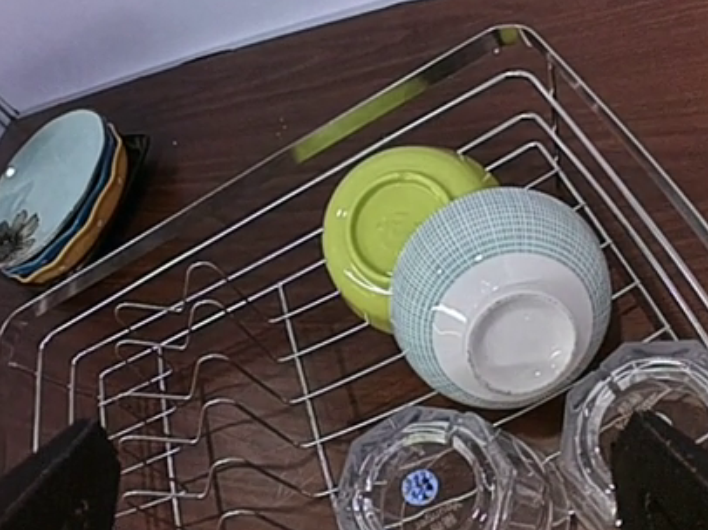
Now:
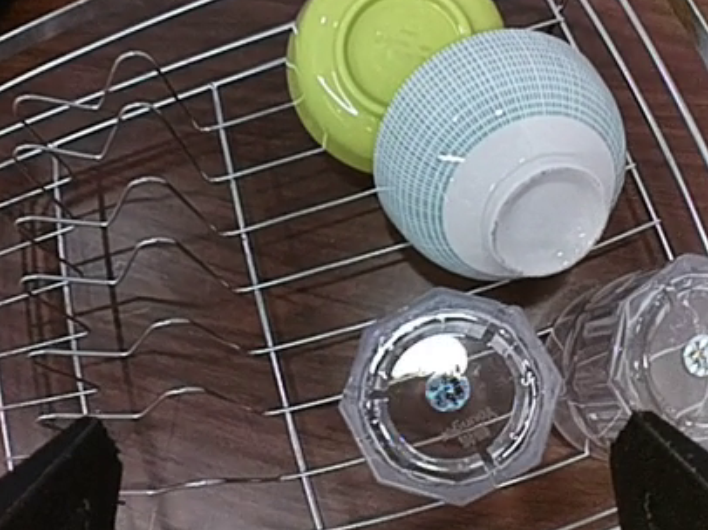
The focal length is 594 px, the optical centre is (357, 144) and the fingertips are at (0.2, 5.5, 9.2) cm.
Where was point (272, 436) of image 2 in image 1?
out of view
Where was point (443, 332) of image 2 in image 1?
[416, 440]
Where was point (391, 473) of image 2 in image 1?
out of view
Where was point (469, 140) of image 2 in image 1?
[441, 288]
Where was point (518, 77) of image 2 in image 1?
[475, 229]
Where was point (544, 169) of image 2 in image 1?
[498, 300]
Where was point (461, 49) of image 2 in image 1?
[435, 217]
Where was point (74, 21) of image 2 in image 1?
[156, 243]
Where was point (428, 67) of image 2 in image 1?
[412, 237]
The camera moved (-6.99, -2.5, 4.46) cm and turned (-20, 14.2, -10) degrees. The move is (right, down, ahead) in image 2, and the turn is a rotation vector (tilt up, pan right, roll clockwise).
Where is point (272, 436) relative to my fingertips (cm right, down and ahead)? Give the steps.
Same point in image 1: out of view, so can't triangulate
Estimated depth: about 26.8 cm
Right of the camera: about -4.2 cm
Down from the camera: about 14.5 cm
From the fingertips = (right, down, depth) - fingertips = (-4.2, 14.5, 26.8) - (0.2, 5.5, 9.2) = (-4.4, 9.0, 17.6) cm
Would closing now pinch that exact spot? no
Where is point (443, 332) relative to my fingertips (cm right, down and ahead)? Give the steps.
Same point in image 1: (416, 440)
Lens distortion: large, but it mostly cancels out here
Without the rotation = (416, 440) rotated by (20, -14.2, 10) degrees = (238, 207)
Disparity in x = 238 - 443 = -205 px
Pixels from centre = 238 - 357 = -119 px
Depth = (focal length * move right - pixels from centre * move ahead) / disparity = (594 * (-6.99) - (-119) * 4.46) / (-205) = (-4152.06 - (-530.74)) / (-205) = -3621.32 / (-205) = 17.7 cm
Right of the camera: about 2.7 cm
Down from the camera: about 5.8 cm
From the fingertips = (right, down, depth) - fingertips = (2.7, 5.8, 17.7) - (0.2, 5.5, 9.2) = (2.5, 0.3, 8.5) cm
Would closing now pinch that exact spot? no
